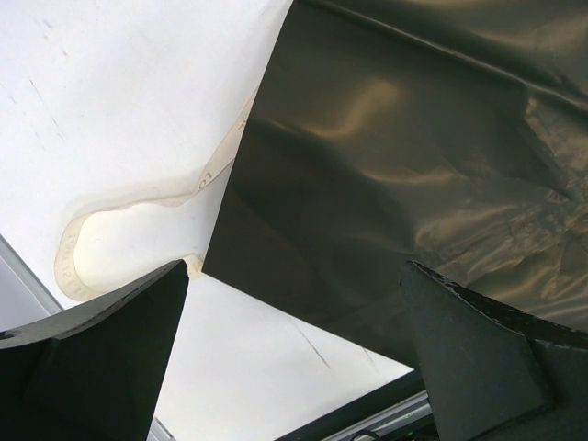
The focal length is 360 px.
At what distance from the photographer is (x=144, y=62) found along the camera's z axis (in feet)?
1.007

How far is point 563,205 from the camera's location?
0.274m

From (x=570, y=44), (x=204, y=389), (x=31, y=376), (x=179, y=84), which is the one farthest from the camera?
(x=204, y=389)

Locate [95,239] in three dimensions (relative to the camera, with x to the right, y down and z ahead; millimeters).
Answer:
(-202, 13, 360)

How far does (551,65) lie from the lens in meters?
0.253

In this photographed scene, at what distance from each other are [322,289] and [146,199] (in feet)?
0.607

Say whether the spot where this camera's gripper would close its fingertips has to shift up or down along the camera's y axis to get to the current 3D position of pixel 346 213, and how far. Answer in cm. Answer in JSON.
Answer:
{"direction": "up", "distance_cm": 2.8}

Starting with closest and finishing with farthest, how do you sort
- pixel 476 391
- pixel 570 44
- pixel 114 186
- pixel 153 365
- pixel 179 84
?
pixel 476 391
pixel 153 365
pixel 570 44
pixel 179 84
pixel 114 186

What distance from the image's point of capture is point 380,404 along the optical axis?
35.4 centimetres

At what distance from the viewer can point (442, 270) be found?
30.1 centimetres

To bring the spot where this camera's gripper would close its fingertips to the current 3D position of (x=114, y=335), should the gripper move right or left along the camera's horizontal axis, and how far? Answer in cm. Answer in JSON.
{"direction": "left", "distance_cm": 4.5}

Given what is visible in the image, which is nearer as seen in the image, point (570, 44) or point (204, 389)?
point (570, 44)

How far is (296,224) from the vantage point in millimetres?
309

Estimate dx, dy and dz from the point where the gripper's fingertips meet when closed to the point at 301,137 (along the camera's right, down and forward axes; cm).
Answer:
(0.6, -8.8, 13.8)

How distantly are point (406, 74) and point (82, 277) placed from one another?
36.5 centimetres

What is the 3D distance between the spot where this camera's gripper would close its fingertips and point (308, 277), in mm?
176

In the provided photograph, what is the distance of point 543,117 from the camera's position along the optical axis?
262mm

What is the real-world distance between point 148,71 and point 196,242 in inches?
6.12

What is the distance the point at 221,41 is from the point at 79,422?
0.288m

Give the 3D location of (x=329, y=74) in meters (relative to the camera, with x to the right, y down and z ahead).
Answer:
(0.025, -0.116, 0.275)

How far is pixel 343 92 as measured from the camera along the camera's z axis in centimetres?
27.7

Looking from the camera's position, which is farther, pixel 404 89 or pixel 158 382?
pixel 404 89

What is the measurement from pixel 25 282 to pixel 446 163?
45.5 cm

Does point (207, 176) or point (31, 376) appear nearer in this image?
point (31, 376)

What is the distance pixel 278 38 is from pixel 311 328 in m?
0.253

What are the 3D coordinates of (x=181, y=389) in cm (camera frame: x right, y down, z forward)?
(-12.5, 17.8, 39.1)

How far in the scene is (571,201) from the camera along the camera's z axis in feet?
0.894
